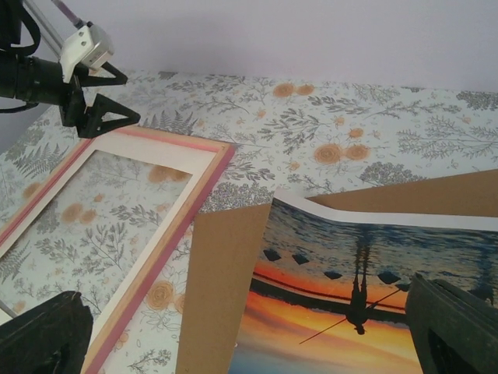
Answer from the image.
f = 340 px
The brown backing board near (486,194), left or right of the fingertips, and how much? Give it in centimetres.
Right 27.3 centimetres.
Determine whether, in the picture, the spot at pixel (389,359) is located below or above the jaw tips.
Below.
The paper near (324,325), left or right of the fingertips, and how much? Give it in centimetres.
Right 8.0 centimetres.
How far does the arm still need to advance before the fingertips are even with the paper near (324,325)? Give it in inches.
7.4 inches.
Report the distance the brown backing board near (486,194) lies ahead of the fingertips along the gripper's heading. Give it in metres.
0.279 metres.
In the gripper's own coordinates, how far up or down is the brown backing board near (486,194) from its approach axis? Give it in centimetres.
Down 9.7 centimetres.
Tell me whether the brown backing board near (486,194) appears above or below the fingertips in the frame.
Above.
